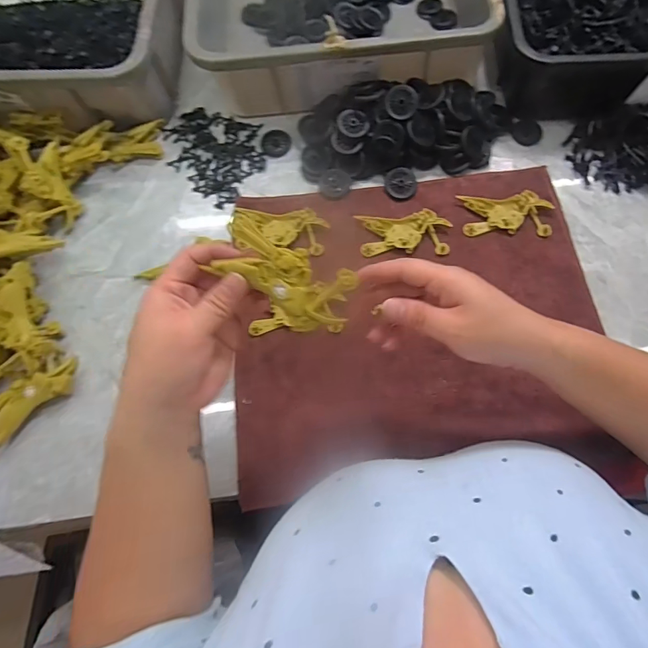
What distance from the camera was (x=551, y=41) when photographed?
0.52m

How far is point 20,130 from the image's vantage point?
1.880 ft

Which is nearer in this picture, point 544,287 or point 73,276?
point 544,287

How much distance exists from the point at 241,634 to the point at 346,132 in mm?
479

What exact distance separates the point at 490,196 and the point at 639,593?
0.41 metres

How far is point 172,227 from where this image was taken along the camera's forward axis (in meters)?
0.53

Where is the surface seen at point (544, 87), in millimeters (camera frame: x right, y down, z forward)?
(273, -290, 480)

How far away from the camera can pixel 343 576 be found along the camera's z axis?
24.5cm

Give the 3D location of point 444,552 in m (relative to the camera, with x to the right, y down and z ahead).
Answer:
(0.071, 0.130, 0.236)

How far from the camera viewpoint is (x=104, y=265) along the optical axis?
534 mm

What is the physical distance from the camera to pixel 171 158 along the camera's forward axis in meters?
0.57

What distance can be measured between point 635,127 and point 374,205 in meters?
0.33

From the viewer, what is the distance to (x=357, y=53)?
0.48 m

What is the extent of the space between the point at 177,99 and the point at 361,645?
0.64 meters

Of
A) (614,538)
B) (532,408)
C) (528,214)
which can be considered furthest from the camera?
(528,214)

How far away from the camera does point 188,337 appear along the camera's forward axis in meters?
0.30

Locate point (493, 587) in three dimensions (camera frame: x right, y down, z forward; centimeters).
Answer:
(9.0, 13.6, 21.1)

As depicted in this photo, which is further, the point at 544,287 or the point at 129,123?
the point at 129,123

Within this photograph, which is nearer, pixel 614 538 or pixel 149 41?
pixel 614 538

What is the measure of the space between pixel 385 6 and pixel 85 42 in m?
0.41

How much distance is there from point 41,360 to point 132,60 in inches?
13.13

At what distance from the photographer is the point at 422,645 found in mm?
192

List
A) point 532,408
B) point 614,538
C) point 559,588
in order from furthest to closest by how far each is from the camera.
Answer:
point 532,408 > point 614,538 > point 559,588
